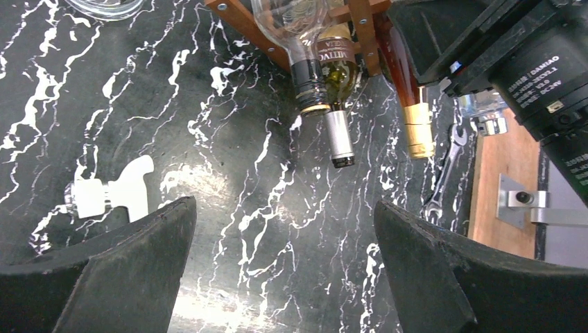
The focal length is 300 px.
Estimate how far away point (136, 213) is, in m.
0.32
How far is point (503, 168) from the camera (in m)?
0.65
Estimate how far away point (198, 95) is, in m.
0.38
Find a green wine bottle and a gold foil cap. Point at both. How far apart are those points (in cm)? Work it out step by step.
Green wine bottle: at (333, 44), depth ≈ 34.4 cm
Gold foil cap: at (417, 119), depth ≈ 34.5 cm
Difference across the image ≈ 13.0 cm
Depth difference = 34.5 − 34.4 = 0.1 cm
Distance = √(difference across the image² + depth difference²) = √(13.0² + 0.1²) = 13.0 cm
